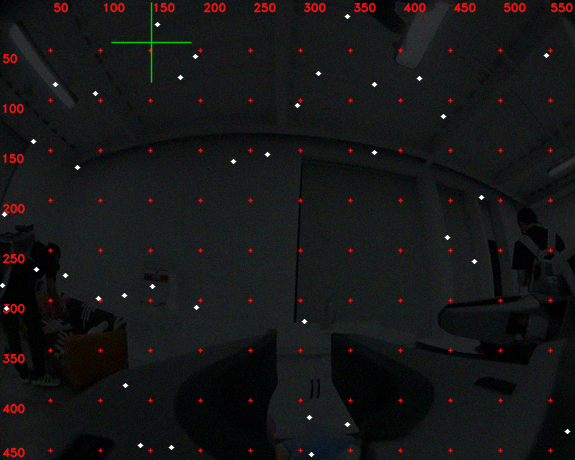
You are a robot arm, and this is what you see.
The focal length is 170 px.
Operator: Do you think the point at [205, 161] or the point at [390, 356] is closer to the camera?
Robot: point at [390, 356]
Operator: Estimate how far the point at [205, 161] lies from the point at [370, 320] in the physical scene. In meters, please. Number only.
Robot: 2.31
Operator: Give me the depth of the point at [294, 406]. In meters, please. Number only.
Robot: 0.65
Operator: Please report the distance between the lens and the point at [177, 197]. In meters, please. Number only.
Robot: 1.61
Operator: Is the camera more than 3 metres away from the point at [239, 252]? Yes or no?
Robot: no
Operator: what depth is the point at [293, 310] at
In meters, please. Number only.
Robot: 1.28
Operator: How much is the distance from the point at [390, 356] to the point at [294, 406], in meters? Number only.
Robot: 1.06
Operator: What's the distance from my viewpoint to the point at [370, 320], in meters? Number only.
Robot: 1.34
